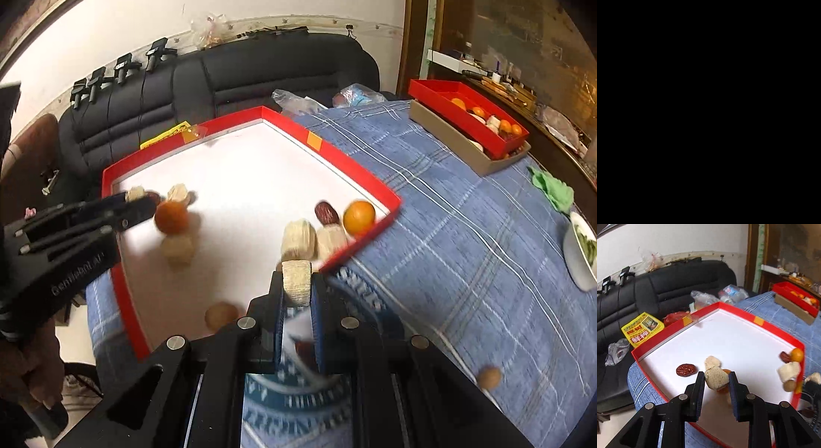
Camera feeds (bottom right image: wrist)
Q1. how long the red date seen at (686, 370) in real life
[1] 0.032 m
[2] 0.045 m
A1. [1]

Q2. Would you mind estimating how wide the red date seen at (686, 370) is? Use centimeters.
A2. 2.0 cm

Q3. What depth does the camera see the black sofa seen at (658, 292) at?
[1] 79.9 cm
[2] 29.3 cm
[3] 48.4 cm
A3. [1]

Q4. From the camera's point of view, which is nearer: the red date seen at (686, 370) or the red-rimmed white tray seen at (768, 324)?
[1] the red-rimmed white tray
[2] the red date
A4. [2]

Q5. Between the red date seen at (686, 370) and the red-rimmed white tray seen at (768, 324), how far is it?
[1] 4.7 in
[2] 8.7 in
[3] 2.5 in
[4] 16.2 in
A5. [2]

